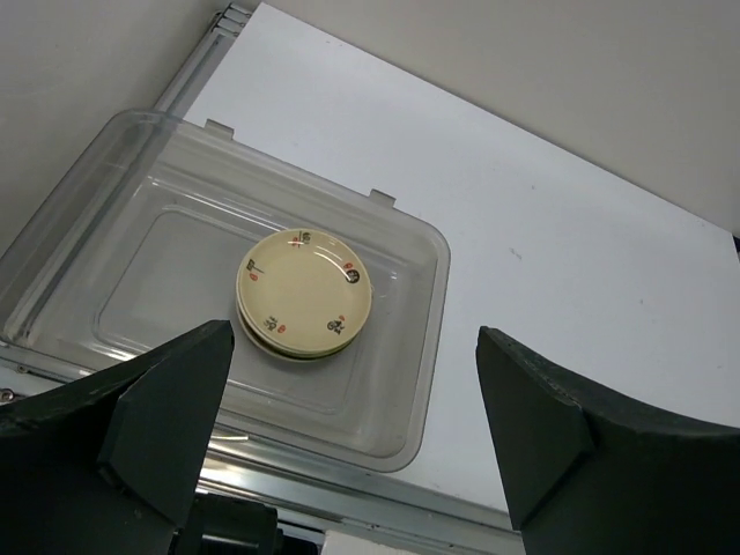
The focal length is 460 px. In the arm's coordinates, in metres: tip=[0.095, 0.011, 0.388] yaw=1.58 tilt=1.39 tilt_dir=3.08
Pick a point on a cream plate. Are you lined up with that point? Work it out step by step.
Cream plate: at (304, 291)
Spot straight below the gripper: (237, 461)
Error right in the image ≈ 0.046 m
Error up in the image ≈ 0.181 m
Image right, in the arm's axes = (cos(yaw), sin(yaw)) = (cos(1.58), sin(1.58)) = (-0.009, 1.000)
Image up, in the arm's axes = (-sin(yaw), cos(yaw)) = (-1.000, -0.009)
Move = error right · image right + error up · image up = 0.046 · (-0.009, 1.000) + 0.181 · (-1.000, -0.009) = (-0.181, 0.044) m
Goal = tip + move = (0.095, 0.011) + (-0.181, 0.044) = (-0.086, 0.055) m
Length of the move = √((-0.181)² + 0.044²) = 0.186 m
Lined up (within 0.02 m)? 0.186 ≥ 0.02, so no
